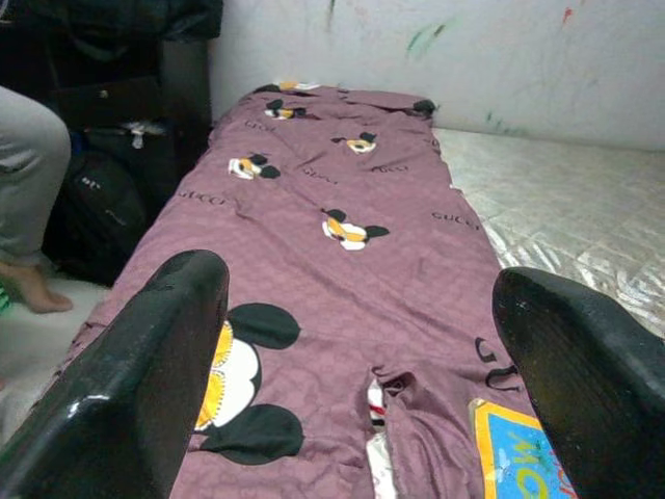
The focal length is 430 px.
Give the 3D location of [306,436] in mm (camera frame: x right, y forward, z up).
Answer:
(-30, 428, -189)

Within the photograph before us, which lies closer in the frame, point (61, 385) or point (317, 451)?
point (61, 385)

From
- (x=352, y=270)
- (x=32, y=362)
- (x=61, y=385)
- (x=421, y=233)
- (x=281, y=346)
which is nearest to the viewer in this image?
(x=61, y=385)

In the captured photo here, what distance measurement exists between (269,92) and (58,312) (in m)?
0.88

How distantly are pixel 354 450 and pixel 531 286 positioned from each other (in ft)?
1.25

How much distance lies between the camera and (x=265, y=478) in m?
0.38

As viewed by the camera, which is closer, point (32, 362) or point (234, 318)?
point (234, 318)

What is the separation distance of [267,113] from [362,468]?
1083mm

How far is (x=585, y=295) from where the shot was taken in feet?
0.25

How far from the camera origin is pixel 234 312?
1.898 feet

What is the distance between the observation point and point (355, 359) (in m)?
0.52

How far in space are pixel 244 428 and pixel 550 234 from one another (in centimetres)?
74.9

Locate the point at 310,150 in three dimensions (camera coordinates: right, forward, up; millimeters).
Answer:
(-64, 1081, 248)

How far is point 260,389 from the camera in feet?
1.55

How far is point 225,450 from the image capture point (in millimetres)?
401

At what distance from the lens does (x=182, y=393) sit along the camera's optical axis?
0.245 ft

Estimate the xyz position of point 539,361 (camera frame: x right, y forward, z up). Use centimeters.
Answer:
(4.0, 8.3, -2.2)

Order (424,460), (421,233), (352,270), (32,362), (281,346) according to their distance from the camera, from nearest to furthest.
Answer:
(424,460) → (281,346) → (352,270) → (421,233) → (32,362)

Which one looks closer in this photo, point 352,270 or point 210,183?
point 352,270

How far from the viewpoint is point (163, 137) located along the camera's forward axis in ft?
3.88

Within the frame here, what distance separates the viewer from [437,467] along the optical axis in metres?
0.37

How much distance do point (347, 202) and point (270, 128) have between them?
1.415ft

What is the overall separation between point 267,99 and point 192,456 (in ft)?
3.75
